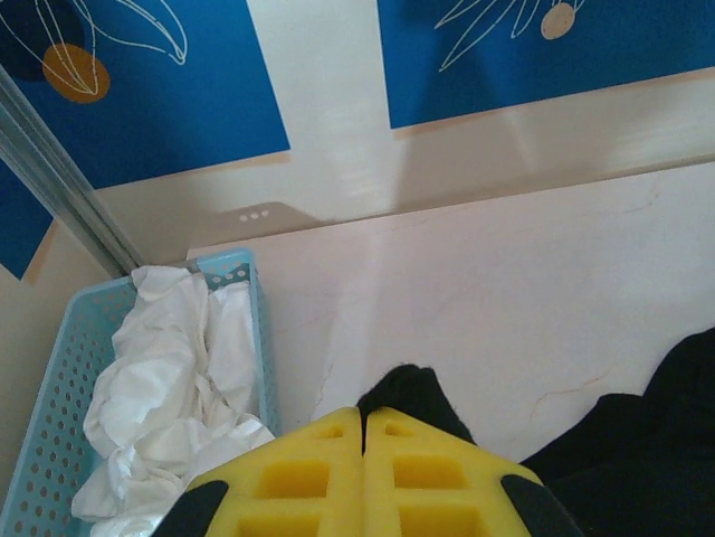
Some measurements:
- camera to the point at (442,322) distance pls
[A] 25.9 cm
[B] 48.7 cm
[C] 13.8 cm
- [B]
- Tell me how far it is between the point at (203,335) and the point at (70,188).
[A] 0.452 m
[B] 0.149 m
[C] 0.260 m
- [C]
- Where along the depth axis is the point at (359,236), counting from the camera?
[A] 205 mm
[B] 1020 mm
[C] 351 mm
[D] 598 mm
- [D]
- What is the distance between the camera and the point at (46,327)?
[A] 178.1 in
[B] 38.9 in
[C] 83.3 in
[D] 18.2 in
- [D]
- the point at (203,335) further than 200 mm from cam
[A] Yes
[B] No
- [A]
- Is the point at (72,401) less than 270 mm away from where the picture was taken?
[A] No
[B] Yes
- [A]
